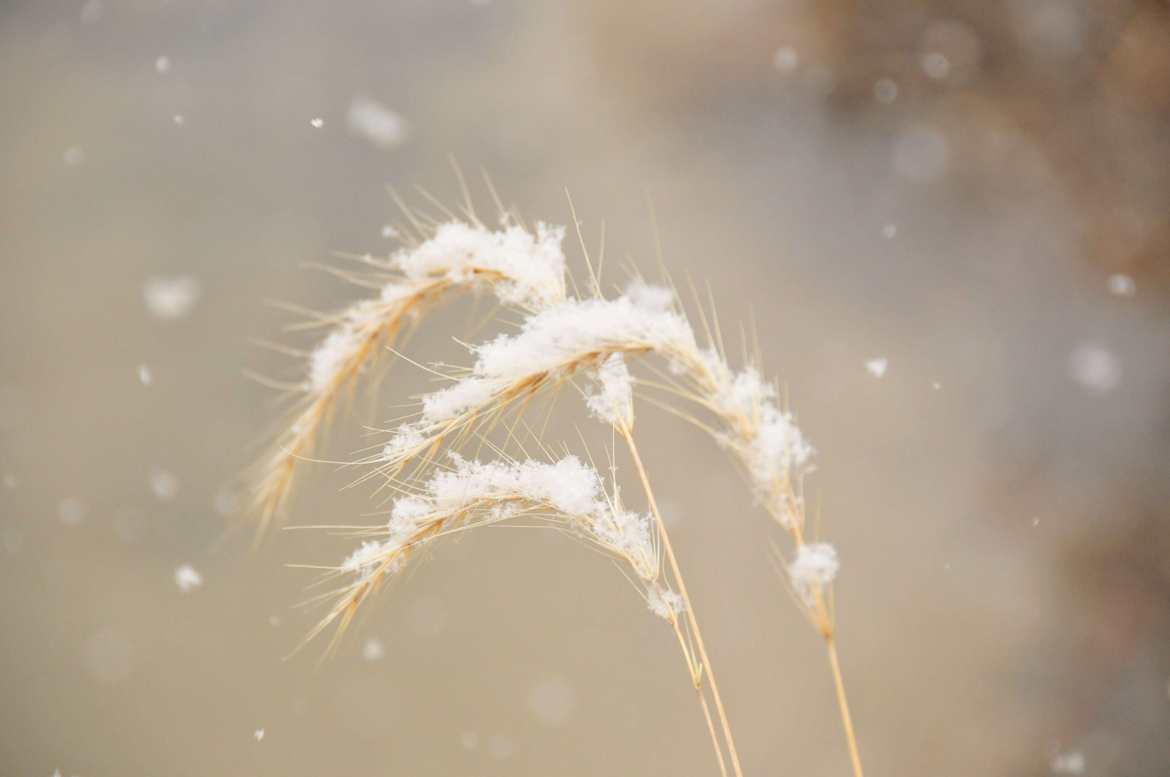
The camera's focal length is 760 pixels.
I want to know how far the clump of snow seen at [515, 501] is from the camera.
Roughly 0.200 m.

